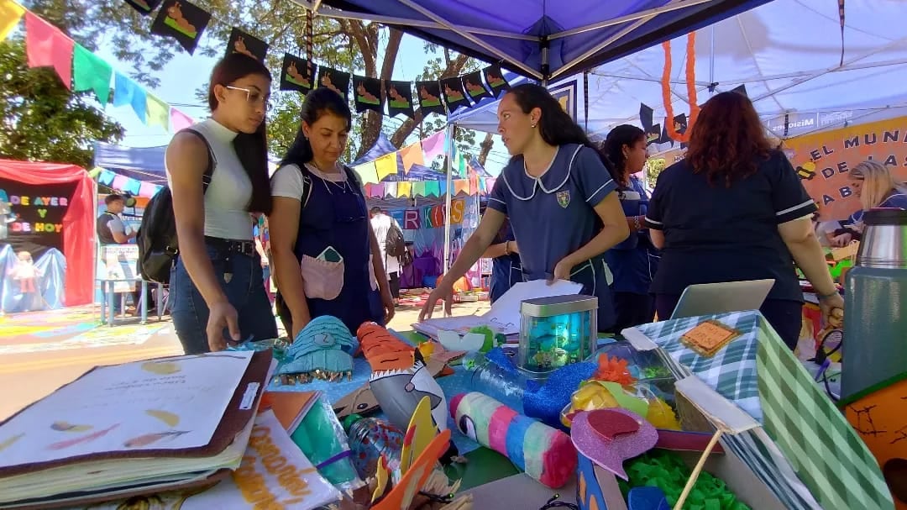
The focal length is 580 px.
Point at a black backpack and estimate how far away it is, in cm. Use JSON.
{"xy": [165, 228], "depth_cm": 184.5}
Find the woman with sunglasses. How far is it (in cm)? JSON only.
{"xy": [220, 212], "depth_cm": 178.9}
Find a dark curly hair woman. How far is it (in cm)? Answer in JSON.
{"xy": [736, 218], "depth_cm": 191.4}
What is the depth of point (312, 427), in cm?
93.3
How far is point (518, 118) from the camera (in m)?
2.032
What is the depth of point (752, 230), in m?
1.892
